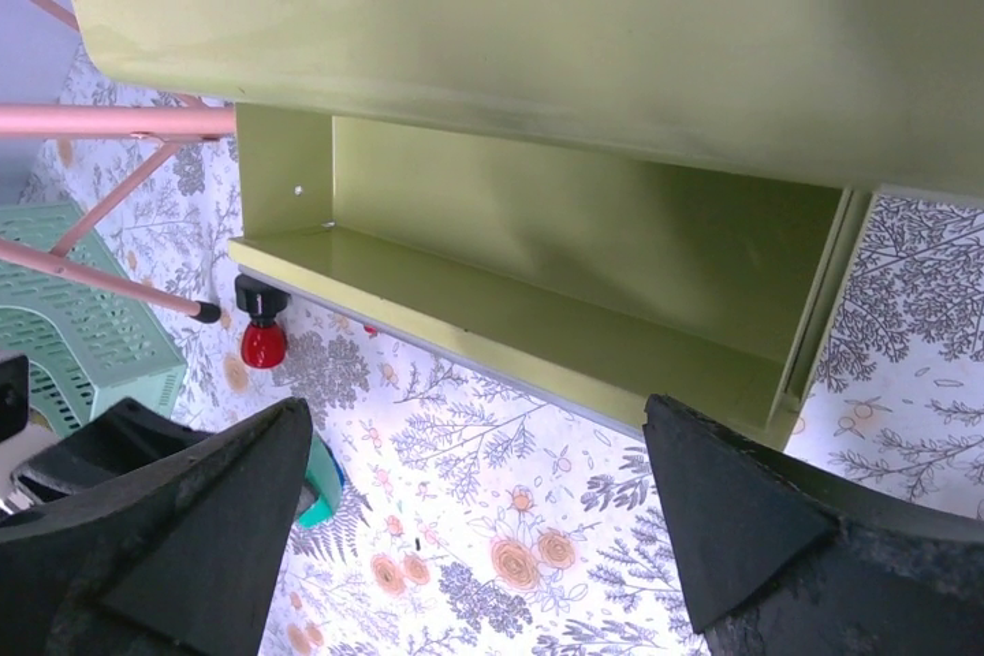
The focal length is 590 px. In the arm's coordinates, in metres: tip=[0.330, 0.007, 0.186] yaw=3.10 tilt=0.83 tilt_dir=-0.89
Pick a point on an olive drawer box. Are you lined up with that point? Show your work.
Olive drawer box: at (551, 205)
Spot straight below the gripper: (577, 351)
Error right in the picture ≈ -0.037 m
Error up in the picture ≈ 0.042 m
Picture right, in the arm's axes = (cos(yaw), sin(yaw)) = (cos(3.10), sin(3.10)) = (-0.999, 0.042)
Picture up, in the arm's axes = (-sin(yaw), cos(yaw)) = (-0.042, -0.999)
Move = error right × picture right + error up × picture up = -0.037 × (-0.999, 0.042) + 0.042 × (-0.042, -0.999) = (0.035, -0.044) m
Goal = tip + move = (0.330, 0.007) + (0.035, -0.044) = (0.365, -0.037) m
Length of the move = √(0.035² + (-0.044)²) = 0.056 m
Lined up (within 0.02 m)? 0.056 ≥ 0.02, so no
